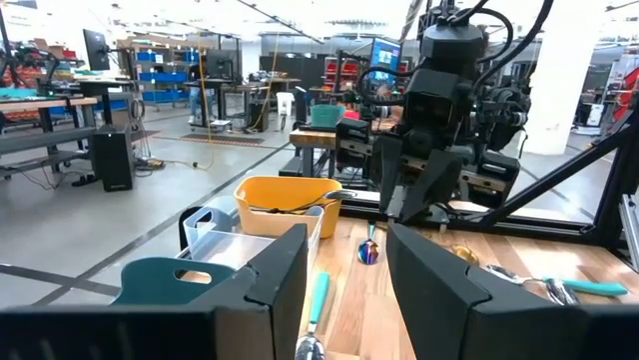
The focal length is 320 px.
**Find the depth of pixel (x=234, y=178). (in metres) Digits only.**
3.677

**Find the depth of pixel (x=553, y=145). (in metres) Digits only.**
4.921

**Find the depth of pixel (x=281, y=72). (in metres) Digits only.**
5.619

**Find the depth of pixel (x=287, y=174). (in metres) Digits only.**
2.257

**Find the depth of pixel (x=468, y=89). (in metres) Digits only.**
0.294

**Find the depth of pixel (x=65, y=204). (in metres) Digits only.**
2.813

